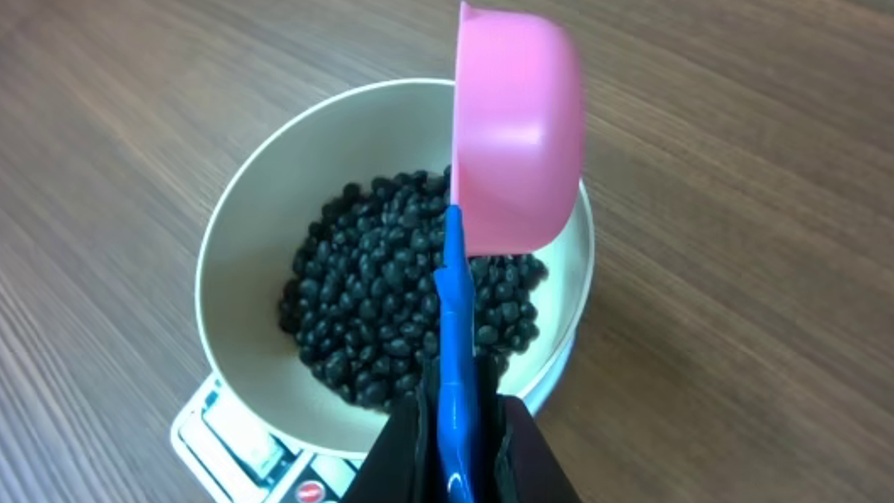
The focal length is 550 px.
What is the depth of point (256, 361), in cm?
23.5
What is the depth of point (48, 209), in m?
0.409
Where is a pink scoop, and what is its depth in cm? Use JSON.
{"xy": [517, 148], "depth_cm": 14.0}
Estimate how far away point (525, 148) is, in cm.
14.0
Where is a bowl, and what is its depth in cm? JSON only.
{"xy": [375, 132], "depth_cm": 28.1}
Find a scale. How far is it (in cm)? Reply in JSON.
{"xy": [276, 485], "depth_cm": 27.3}
